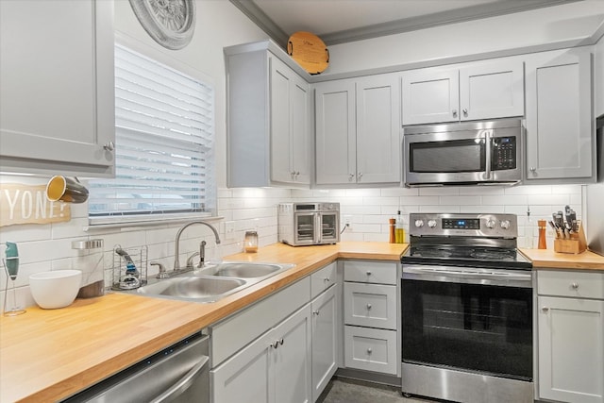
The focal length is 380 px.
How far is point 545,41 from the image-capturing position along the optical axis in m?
2.91

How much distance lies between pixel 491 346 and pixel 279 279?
1534 millimetres

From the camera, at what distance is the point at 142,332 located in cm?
111

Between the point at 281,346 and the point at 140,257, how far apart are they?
32.3 inches

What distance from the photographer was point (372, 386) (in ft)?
8.93

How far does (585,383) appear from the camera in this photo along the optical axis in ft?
7.43

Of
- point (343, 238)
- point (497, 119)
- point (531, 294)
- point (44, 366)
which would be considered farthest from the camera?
point (343, 238)

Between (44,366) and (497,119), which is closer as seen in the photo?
(44,366)

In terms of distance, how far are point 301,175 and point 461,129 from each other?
124 centimetres

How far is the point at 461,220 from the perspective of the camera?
9.57 feet

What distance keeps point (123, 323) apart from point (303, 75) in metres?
2.45

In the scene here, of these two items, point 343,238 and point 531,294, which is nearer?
point 531,294

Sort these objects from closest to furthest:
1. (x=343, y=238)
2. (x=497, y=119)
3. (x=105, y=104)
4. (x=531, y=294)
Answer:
(x=105, y=104) < (x=531, y=294) < (x=497, y=119) < (x=343, y=238)

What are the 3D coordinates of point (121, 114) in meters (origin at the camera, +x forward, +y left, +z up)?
(1.84, 0.88, 0.42)

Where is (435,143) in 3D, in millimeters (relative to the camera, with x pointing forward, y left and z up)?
(2834, -1000, 431)

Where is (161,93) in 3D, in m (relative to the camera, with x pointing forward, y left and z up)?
(2.08, 0.77, 0.59)

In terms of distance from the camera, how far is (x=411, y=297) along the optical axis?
256 centimetres

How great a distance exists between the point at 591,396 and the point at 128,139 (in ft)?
9.83

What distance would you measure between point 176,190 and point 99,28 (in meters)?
1.05

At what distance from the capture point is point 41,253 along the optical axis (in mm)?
1442

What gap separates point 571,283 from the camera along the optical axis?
2273 mm

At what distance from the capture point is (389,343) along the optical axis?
2660mm

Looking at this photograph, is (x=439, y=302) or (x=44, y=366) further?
(x=439, y=302)
